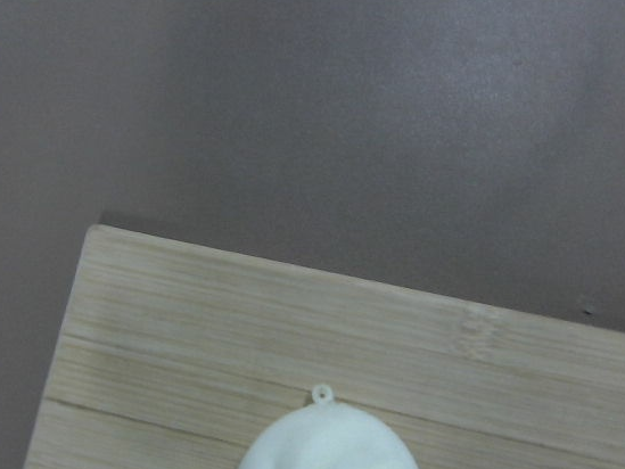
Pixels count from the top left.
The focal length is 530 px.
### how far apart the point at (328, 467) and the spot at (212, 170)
They're about 0.119 m apart.

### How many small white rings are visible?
One

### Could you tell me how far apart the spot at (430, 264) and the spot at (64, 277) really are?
My estimate is 0.143 m.

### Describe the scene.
A light wooden board with visible grain lies on a plain grey surface. A smooth, rounded white object with a tiny loop on its edge sits on the board, partly cut off by the bottom of the picture. The rest of the grey surface is mostly empty.

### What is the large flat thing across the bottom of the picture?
A light wooden board

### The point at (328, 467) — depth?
I'd say 0.149 m.

